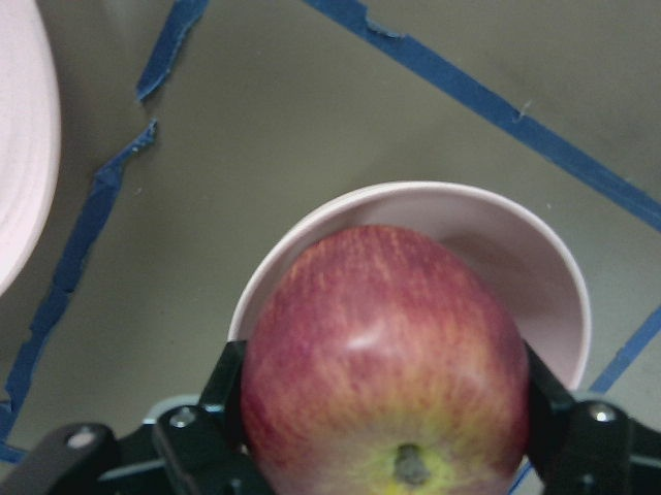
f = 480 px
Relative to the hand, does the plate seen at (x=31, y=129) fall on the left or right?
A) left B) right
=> A) left
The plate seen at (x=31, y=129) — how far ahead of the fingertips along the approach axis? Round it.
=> 1 cm
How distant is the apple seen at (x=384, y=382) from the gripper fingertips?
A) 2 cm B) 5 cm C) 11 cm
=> B) 5 cm
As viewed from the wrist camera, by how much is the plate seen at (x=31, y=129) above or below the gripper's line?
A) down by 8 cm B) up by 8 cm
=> B) up by 8 cm
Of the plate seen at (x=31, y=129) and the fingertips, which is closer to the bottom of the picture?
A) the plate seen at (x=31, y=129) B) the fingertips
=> B) the fingertips
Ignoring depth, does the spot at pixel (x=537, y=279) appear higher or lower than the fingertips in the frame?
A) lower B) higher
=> B) higher
